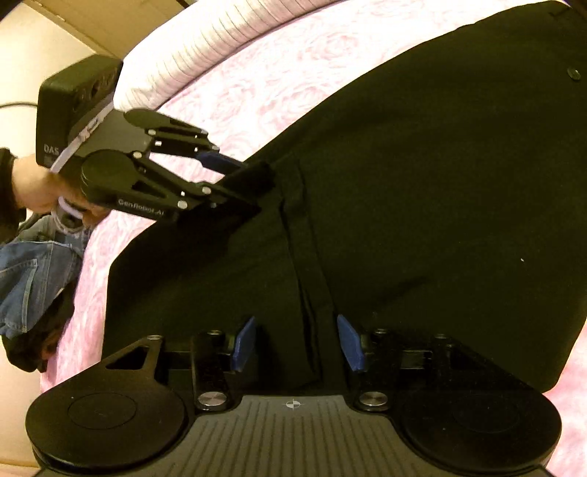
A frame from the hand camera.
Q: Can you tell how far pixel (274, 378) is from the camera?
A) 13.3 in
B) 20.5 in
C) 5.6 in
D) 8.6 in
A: C
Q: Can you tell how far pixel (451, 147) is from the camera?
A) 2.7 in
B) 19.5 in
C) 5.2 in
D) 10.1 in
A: C
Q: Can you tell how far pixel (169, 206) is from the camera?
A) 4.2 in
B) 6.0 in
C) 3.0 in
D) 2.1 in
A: B
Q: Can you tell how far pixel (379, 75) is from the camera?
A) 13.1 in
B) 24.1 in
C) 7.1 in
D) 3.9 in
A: C
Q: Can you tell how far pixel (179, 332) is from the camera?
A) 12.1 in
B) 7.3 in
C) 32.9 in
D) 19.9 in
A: B
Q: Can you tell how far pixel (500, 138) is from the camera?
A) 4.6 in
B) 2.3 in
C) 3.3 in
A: A
